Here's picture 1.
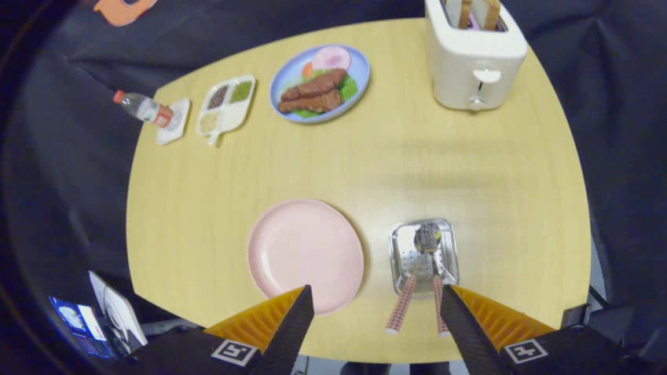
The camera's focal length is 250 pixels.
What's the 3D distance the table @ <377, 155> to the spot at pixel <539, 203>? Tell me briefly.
About 268 millimeters, straight-line.
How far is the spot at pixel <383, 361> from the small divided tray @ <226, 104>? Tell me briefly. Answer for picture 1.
Straight line: 625 millimeters.
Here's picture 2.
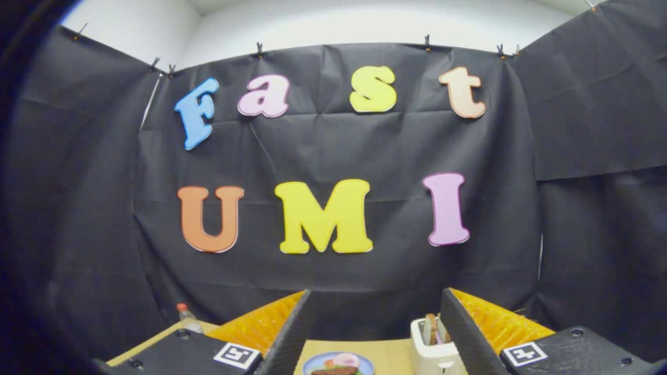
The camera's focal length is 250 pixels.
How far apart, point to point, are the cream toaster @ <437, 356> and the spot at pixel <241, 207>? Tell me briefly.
It's about 723 millimeters.
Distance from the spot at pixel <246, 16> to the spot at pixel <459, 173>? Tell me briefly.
It's about 1322 millimeters.
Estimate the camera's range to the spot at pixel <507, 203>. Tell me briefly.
709 millimeters or so.
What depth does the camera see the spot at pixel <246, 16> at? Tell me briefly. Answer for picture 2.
The camera is 946 millimeters from the spot at pixel <246, 16>.
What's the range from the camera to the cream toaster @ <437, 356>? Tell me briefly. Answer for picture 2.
356 millimeters, roughly.
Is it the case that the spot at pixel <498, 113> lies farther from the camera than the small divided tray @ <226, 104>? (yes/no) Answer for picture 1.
No
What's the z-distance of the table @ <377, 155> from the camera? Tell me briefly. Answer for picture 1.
About 377 millimeters from the camera.
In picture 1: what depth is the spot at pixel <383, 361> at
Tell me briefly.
Roughly 299 millimeters from the viewpoint.
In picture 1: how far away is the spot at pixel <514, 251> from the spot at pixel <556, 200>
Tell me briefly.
118 millimeters or so.
